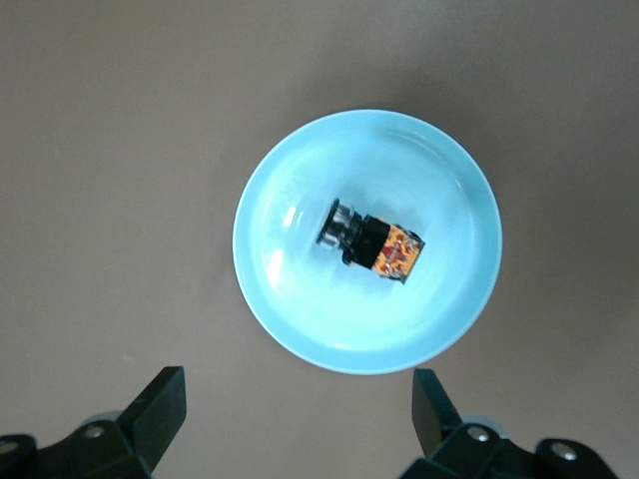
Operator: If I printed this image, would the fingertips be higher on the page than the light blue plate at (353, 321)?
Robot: No.
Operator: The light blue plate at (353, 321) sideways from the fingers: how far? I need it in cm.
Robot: 3 centimeters to the right, more or less.
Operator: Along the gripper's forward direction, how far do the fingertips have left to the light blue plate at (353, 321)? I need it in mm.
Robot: 124 millimeters along the approach axis.
